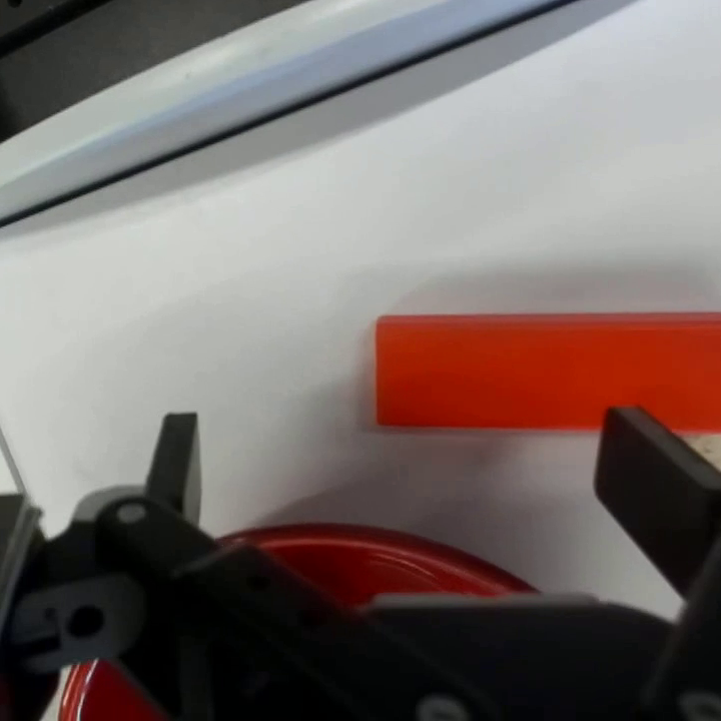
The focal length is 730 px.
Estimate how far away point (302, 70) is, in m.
0.167
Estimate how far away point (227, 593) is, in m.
0.089
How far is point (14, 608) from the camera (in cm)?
9.6
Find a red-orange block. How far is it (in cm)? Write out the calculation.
Pixel: (563, 374)
Edges: (566, 313), (566, 430)
Size in the image = 430 - 313 = 117 px
Actual size ≈ 3.1 cm
Distance = focal length * actual size / size in the image = 730 * 3.1 / 117 = 19.3 cm
